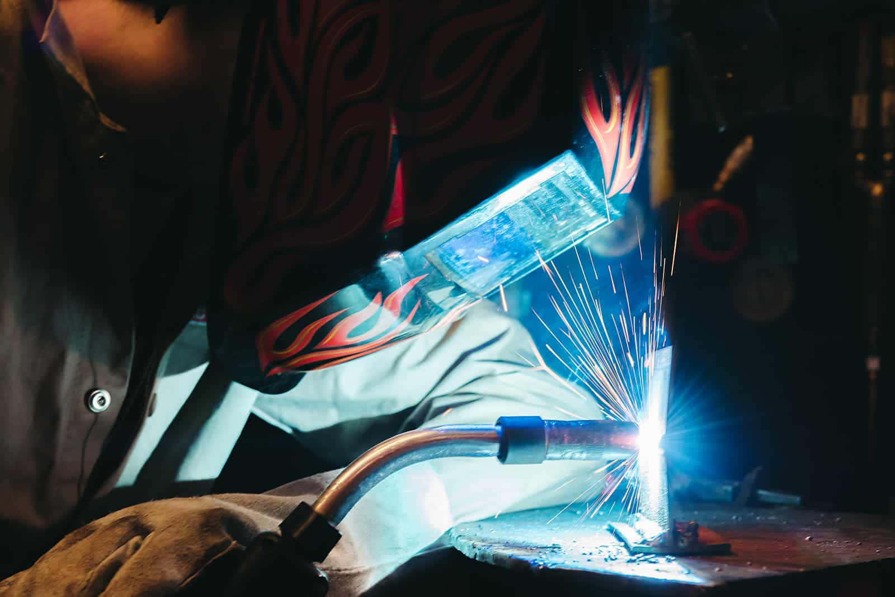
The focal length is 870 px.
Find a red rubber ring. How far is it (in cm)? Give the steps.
Position in the image: (707, 211)
Edges: (693, 207), (739, 253)
Size in the image = sqrt((739 - 693)**2 + (253 - 207)**2) = 65 px
True size ~ 5.5 cm
Distance from the camera = focal length * true size / size in the image = 870 * 5.5 / 65 = 73.6 cm
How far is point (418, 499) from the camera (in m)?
0.423
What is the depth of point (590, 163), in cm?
33.7
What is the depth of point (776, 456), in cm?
68.4
